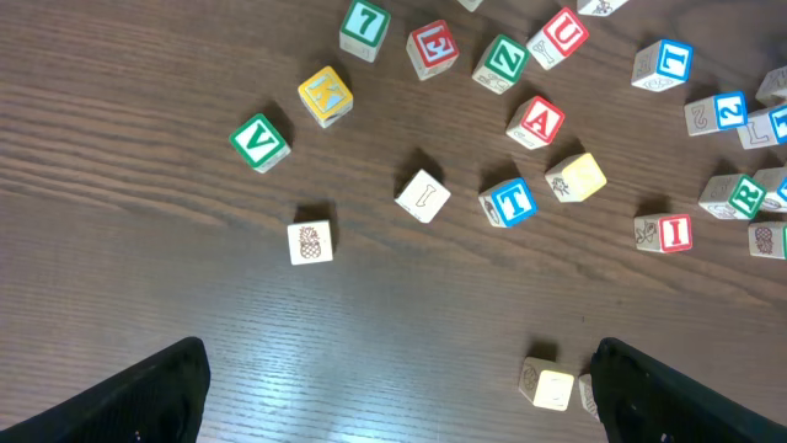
Prompt: If the robot picked up the yellow-topped cube near x=326, y=96, which horizontal direction would it need to carry it to reach the yellow block near x=583, y=176?
(1) right (2) left
Response: 1

Prompt: If the robot picked up the pineapple block near x=310, y=244, which horizontal direction would it need to carry it to reach the yellow block near x=583, y=176?
(1) left (2) right
Response: 2

Prompt: is the yellow-topped cube near x=326, y=96 more than 0.017m across
(1) No (2) Yes
Response: 2

Prompt: In this gripper camera view, is the pineapple block near x=310, y=244 too wide to fit between fingers that open to 0.052m?
(1) Yes (2) No
Response: 2

Prompt: Which way in the image, up or down, should the robot move the yellow-topped cube near x=326, y=96 to put it at the yellow block near x=583, y=176?
(1) up (2) down
Response: 2

Prompt: Please state whether the yellow block near x=583, y=176 is down or up from the pineapple block near x=310, y=244 in the image frame.
(1) down (2) up
Response: 2

